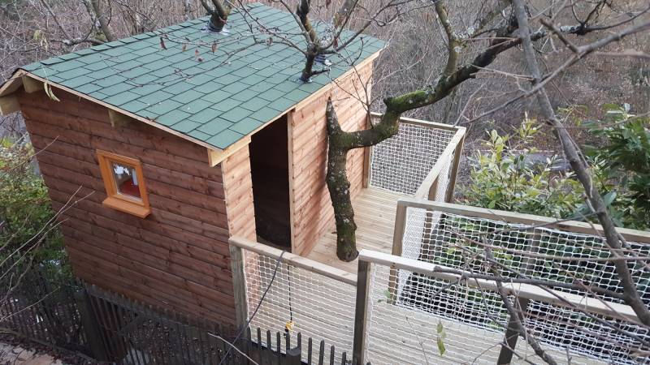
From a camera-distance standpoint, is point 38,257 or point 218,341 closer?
point 218,341

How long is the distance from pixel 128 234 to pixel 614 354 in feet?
14.7

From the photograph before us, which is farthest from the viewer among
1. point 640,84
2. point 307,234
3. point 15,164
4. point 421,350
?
point 640,84

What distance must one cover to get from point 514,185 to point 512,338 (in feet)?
10.4

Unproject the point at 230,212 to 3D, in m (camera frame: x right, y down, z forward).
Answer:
(-0.83, 0.27, 3.79)

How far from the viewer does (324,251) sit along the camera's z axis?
5555 millimetres

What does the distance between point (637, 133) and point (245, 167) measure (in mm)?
3394

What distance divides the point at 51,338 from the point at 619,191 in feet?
20.9

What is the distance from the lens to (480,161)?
20.2 ft

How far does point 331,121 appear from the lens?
17.5 ft

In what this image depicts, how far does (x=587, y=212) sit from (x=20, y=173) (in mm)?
7775

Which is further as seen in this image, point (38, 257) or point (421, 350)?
point (38, 257)

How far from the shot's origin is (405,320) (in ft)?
11.9

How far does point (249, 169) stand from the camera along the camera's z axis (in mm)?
3992

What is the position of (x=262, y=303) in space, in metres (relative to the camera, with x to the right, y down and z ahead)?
(-0.59, 1.15, 4.12)

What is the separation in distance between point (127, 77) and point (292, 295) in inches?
101

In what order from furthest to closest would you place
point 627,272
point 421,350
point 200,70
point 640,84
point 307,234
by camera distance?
point 640,84 > point 307,234 > point 200,70 > point 421,350 > point 627,272

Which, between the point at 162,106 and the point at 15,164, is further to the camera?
the point at 15,164

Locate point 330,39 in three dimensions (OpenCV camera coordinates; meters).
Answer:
(0.06, -1.69, 5.10)

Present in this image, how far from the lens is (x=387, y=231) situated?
5879 mm

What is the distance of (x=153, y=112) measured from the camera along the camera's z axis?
3586 millimetres

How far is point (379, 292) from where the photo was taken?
11.5 feet

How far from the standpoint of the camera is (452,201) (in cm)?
724
